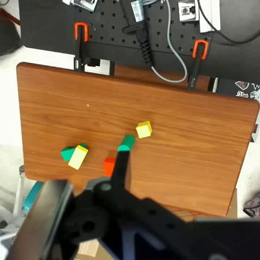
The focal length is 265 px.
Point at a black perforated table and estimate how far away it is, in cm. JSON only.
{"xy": [159, 35], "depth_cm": 57.5}
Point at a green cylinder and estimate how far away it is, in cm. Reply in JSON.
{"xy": [127, 142], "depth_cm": 65.3}
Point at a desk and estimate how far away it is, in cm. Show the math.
Pixel: (187, 165)
Endpoints: (21, 121), (243, 159)
Span in pixels = sqrt((243 - 21)^2 + (159 - 121)^2) = 225 px
Actual span ≈ 59.2 cm
Depth = focal length * actual span / span in pixels = 265 * 59.2 / 225 = 69.7 cm
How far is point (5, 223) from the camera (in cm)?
192.5
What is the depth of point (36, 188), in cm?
87.5
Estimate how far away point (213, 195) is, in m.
0.715
